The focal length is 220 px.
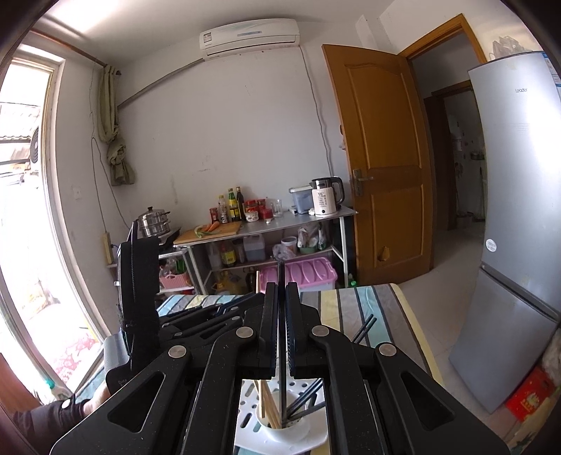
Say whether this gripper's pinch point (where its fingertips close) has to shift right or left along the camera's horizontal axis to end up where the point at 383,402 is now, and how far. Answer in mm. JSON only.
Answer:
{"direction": "right", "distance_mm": 32}

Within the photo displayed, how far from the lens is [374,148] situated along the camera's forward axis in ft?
4.29

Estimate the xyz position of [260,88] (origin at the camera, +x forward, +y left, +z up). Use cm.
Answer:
(147.2, 15.2, 121.1)

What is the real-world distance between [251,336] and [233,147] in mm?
1731

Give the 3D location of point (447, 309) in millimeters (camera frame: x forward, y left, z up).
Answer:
(1158, -1242, -548)

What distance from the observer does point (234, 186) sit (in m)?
1.68

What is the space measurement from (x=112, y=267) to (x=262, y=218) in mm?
1277

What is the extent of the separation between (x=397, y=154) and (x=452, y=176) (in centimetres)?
184.9

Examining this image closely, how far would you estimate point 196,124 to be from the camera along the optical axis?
152.4 cm

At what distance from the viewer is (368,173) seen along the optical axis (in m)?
1.36

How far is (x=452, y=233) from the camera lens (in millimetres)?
2284

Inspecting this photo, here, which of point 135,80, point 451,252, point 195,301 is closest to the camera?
point 195,301

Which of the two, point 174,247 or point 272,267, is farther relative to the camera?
point 272,267

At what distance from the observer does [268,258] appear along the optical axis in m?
1.70

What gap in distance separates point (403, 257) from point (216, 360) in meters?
1.85

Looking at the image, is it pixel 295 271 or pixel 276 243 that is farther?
pixel 276 243

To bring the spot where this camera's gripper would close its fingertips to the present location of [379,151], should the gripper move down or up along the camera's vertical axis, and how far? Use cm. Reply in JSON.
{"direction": "up", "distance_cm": 62.3}

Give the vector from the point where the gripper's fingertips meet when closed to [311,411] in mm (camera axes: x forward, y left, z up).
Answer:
(56, -37, -167)

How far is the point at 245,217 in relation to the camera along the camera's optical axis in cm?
168.4

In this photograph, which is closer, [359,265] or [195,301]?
[195,301]

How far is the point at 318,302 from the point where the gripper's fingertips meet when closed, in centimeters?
45.4

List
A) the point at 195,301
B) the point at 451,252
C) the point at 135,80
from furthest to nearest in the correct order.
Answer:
1. the point at 451,252
2. the point at 135,80
3. the point at 195,301

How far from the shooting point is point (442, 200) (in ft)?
7.61

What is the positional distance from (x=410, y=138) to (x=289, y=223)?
1.15m

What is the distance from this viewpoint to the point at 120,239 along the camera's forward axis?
4.825ft

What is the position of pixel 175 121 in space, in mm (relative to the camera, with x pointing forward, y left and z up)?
(1495, 878, 961)

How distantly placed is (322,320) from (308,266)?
1.15 metres
